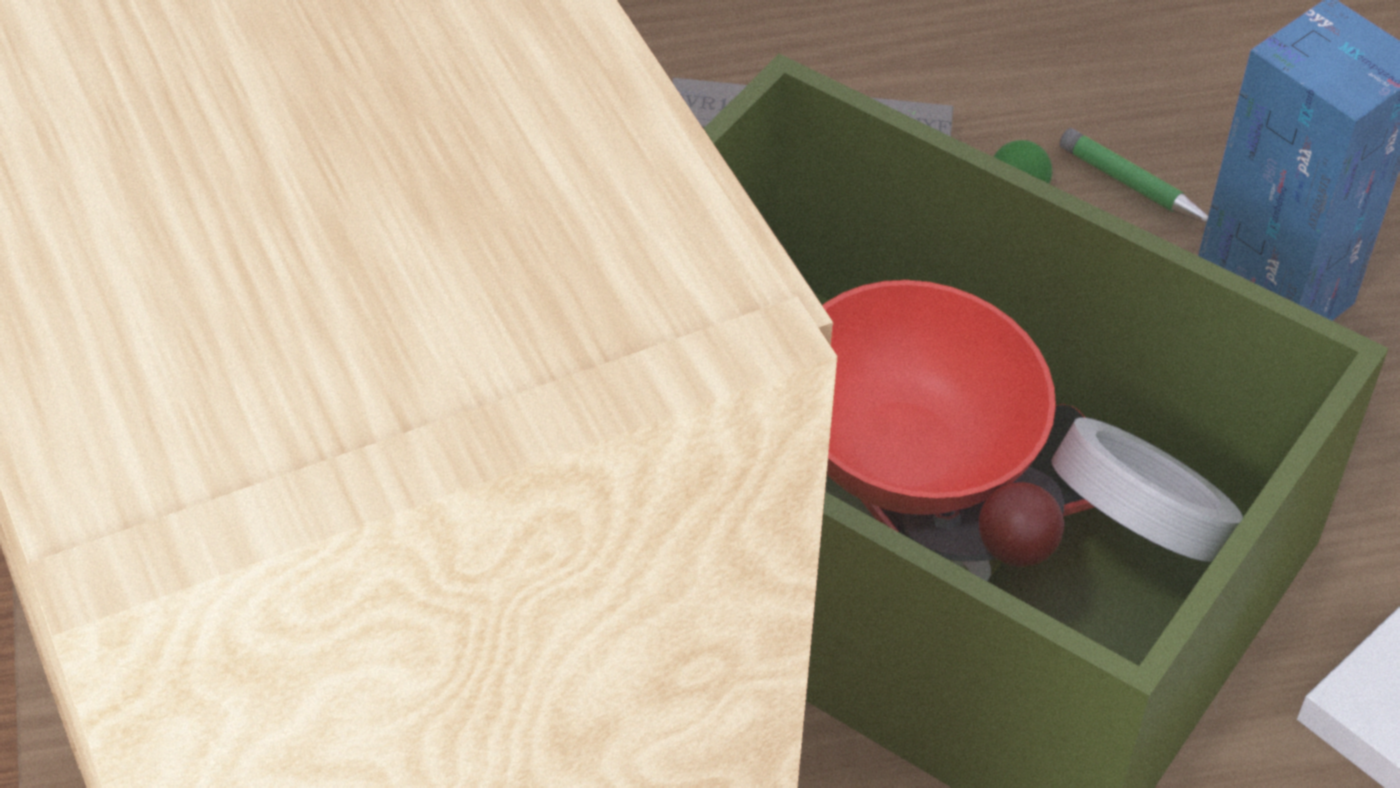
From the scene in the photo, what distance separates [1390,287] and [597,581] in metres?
1.124

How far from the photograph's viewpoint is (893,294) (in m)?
1.312

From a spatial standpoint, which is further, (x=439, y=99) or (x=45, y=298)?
(x=439, y=99)

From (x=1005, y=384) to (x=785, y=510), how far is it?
820mm

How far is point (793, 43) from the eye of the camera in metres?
1.649

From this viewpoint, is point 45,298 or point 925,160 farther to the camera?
point 925,160

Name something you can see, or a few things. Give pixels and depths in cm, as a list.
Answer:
- box (1309,160): 136.6 cm
- marker (1129,174): 155.8 cm

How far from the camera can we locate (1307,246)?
140.5cm

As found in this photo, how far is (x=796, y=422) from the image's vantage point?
48.2 cm

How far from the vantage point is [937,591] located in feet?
3.838

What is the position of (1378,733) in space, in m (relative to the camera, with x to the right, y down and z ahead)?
(0.357, 0.179, 1.280)

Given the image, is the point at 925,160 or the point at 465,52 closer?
the point at 465,52

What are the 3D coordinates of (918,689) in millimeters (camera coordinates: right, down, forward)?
(111, 150, 1239)

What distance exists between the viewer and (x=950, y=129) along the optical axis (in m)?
1.539

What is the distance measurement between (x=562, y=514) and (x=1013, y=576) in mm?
924

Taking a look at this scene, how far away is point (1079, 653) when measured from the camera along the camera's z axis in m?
1.135

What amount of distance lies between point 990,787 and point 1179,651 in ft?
0.543

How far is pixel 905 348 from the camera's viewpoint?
1.329 m
